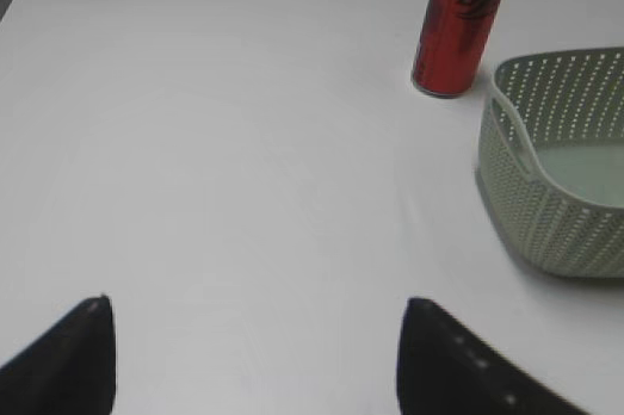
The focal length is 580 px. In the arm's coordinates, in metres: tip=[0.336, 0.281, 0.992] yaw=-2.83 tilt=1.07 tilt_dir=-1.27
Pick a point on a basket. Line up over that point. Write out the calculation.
Basket: at (550, 144)
Where the gripper would land: below the picture
Offset right in the picture: about 0.252 m
Offset up in the picture: about 0.292 m
Picture right, in the arm's axes = (cos(yaw), sin(yaw)) = (cos(-2.83), sin(-2.83)) = (-0.952, -0.307)
Picture up, in the arm's axes = (-sin(yaw), cos(yaw)) = (0.307, -0.952)
Move = offset right * picture right + offset up * picture up = 0.252 * (-0.952, -0.307) + 0.292 * (0.307, -0.952) = (-0.150, -0.355) m
Target = tip + move = (0.336, 0.281) + (-0.150, -0.355) = (0.186, -0.074) m
Distance to move = sqrt((-0.150)^2 + (-0.355)^2) = 0.385 m
Lined up before moving (within 0.02 m)? 0.385 >= 0.02, so no
